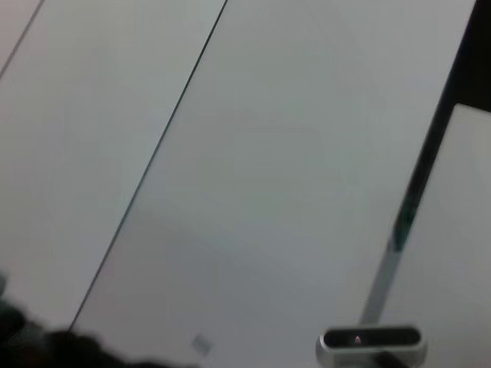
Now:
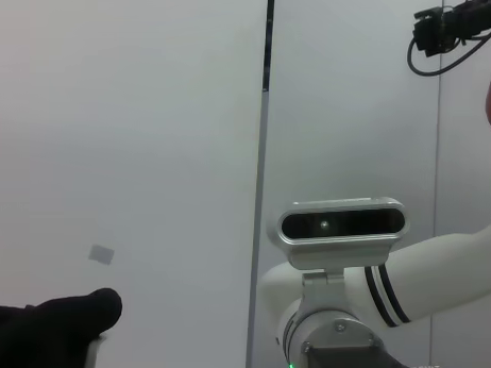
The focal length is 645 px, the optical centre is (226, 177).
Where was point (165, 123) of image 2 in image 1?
[291, 251]
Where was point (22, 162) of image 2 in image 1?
[166, 246]
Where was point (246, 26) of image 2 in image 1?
[388, 189]
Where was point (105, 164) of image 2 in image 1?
[230, 269]
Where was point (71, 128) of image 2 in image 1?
[213, 230]
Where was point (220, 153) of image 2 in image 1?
[331, 293]
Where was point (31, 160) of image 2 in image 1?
[173, 246]
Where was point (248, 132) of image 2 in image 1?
[362, 282]
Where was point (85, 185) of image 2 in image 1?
[208, 282]
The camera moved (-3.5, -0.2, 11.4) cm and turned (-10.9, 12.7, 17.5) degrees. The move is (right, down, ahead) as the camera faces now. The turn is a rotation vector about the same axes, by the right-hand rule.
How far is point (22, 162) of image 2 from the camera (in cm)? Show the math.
Match in image 1: (166, 246)
Lens distortion: small
Without the rotation = (166, 246) rotated by (10.9, -12.7, -17.5) degrees = (25, 163)
Disparity in x = 25 − 22 = 3 px, too small to triangulate
Estimated depth ≈ 88.3 cm
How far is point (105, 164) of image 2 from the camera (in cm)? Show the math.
Match in image 1: (230, 269)
Lens distortion: small
Without the rotation = (230, 269) rotated by (10.9, -12.7, -17.5) degrees = (97, 164)
Disparity in x = 97 − 105 = -8 px, too small to triangulate
Estimated depth ≈ 89.5 cm
